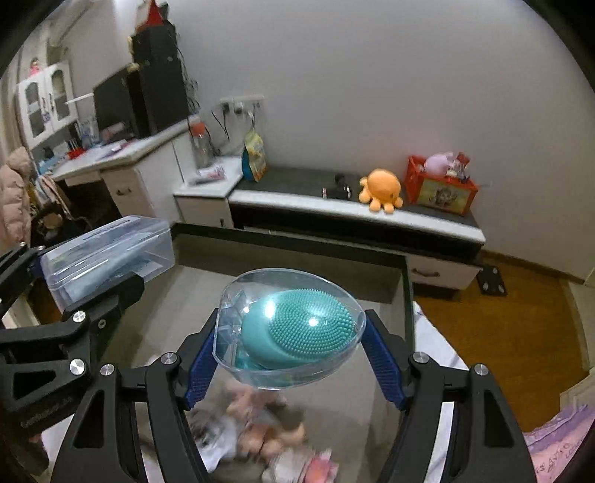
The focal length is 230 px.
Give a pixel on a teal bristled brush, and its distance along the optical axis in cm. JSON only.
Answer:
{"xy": [292, 331], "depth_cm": 9.0}

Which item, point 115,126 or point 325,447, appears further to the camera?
point 115,126

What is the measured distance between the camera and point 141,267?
0.132 meters

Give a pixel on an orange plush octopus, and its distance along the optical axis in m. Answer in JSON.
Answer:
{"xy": [381, 190], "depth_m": 0.826}

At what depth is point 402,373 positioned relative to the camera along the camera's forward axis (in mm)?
65

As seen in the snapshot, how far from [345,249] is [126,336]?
0.834ft

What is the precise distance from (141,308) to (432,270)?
107.4 cm

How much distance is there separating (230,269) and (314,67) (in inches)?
38.98

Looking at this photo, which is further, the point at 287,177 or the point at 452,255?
the point at 287,177

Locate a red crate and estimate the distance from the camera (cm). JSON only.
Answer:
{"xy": [441, 188], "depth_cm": 81.5}

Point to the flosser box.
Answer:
(108,256)

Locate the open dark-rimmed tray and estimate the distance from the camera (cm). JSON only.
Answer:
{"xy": [403, 275], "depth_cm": 21.1}

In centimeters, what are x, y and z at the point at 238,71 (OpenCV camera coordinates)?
(-26.0, -88.6, 82.0)

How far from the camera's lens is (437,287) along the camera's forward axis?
1.060 meters

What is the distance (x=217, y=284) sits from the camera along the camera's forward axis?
0.260 metres

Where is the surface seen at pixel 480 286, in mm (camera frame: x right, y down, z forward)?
(1134, 189, 1033)

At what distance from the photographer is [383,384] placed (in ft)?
0.246

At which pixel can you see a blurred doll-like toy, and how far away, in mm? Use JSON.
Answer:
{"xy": [260, 427], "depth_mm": 123}

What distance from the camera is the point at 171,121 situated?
0.861m

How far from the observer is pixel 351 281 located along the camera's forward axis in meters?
0.241

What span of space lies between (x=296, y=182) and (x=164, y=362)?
3.407 feet

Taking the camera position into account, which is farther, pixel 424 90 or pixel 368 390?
pixel 424 90

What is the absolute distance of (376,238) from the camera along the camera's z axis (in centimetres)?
91.0
